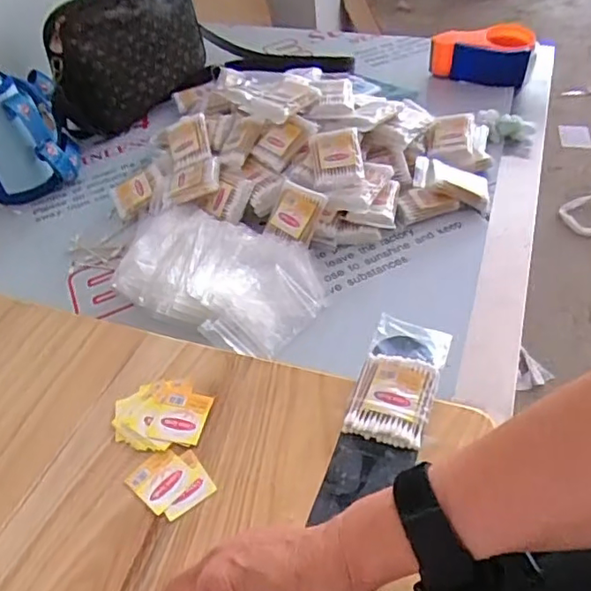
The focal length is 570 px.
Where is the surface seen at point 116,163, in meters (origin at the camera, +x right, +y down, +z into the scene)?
(-0.261, -0.193, 0.832)

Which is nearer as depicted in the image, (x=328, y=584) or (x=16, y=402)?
(x=328, y=584)

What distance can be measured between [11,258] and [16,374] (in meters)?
0.297

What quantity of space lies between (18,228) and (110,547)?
0.508m

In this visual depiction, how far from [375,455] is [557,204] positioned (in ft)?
3.966

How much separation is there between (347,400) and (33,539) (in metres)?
0.253

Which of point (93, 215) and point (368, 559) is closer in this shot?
point (368, 559)

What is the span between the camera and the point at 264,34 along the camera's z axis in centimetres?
113.4

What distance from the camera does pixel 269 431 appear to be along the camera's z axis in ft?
1.495

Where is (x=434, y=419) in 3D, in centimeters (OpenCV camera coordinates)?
(10.8, 9.6, 44.1)

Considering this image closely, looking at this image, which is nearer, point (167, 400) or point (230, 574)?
point (230, 574)

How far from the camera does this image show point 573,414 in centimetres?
27.6

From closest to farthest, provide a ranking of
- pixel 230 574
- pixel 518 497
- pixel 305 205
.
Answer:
pixel 518 497, pixel 230 574, pixel 305 205

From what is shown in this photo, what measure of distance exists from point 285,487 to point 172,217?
374 millimetres

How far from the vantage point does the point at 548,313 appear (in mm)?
1135

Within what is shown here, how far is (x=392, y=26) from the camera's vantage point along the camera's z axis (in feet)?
8.586

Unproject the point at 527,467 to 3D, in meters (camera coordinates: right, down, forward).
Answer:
(0.114, 0.084, 0.277)

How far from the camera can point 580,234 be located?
131.9cm

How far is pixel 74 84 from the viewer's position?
2.726 feet

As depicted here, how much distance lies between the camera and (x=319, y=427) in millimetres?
451

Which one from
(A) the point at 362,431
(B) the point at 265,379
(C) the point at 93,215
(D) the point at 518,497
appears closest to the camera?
(D) the point at 518,497

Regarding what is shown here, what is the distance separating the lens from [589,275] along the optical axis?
47.28 inches

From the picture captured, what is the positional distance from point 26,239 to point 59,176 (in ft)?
0.312
